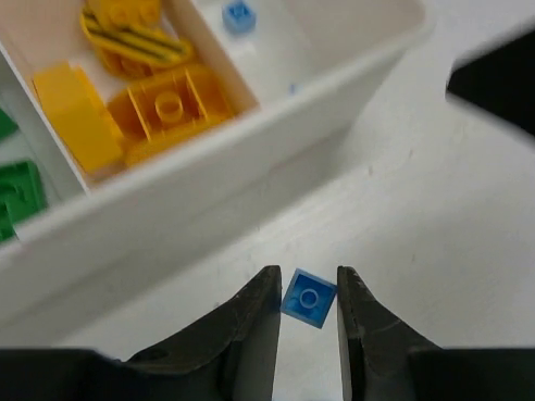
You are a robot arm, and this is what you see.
<question>Give me the width of the square blue lego at (309, 297), please. [cm]</question>
<answer>1.6 centimetres</answer>
